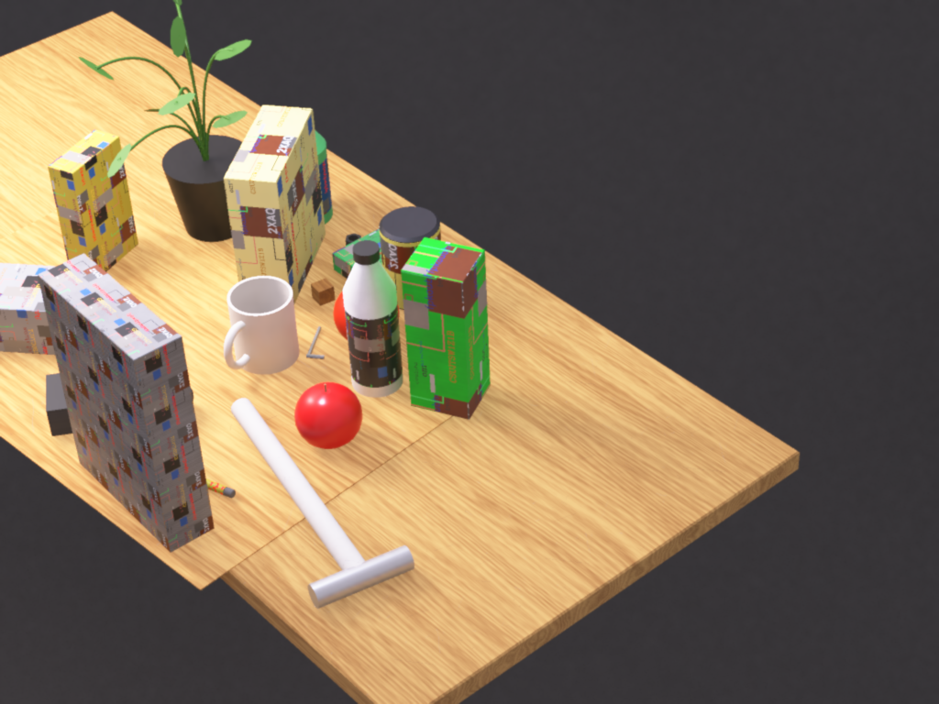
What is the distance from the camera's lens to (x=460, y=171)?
13.792ft

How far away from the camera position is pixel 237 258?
231.5cm

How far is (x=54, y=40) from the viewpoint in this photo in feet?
9.52

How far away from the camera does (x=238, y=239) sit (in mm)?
2296

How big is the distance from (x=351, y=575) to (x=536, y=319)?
49.6cm

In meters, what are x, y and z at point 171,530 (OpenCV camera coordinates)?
(-0.314, 0.188, 2.012)

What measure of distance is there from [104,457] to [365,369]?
31.7 centimetres

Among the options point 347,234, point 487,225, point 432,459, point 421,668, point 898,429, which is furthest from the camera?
point 487,225

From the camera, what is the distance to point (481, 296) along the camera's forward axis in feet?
6.97

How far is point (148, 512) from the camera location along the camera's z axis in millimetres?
2029

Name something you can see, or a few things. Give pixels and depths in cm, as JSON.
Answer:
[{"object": "mug", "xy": [261, 326], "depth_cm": 221.1}, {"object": "box", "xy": [447, 327], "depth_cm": 210.4}]

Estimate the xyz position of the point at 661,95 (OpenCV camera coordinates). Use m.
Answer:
(0.445, -0.593, 4.420)

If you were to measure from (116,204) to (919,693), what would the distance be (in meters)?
1.49

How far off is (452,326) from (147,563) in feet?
4.48

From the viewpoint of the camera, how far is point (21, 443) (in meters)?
2.18

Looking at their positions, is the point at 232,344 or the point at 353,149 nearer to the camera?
the point at 232,344

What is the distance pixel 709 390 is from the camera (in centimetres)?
359.5
